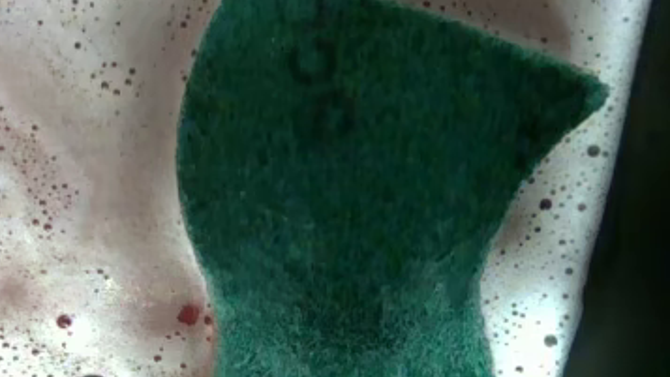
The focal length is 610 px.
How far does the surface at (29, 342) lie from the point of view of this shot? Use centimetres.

Estimated at 12.4 centimetres.

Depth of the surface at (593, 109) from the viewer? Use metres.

0.123 metres or so.

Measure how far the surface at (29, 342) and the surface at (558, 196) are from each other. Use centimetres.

Roughly 11.4 centimetres.

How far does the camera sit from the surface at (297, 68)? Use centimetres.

About 10.2 centimetres.

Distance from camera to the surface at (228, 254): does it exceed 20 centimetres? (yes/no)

no

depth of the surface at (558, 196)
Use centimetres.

About 12.8 centimetres from the camera.

